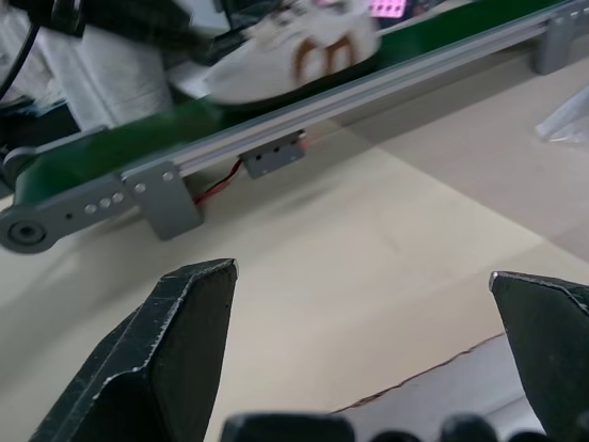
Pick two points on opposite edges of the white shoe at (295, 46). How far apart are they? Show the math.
Physical size ≈ 14.9 cm
Opposite edges: (205, 80), (371, 19)
Apparent size = √((371 − 205)² + (80 − 19)²) = 177 px
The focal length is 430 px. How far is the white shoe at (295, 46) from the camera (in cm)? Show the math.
Distance = focal length × physical size ÷ apparent size = 430 × 14.9 ÷ 177 = 36.2 cm
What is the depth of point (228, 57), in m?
0.329
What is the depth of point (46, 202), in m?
0.297
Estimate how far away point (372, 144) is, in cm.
41.0
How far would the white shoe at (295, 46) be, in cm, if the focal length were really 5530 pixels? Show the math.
Distance = focal length × physical size ÷ apparent size = 5530 × 14.9 ÷ 177 = 465.5 cm
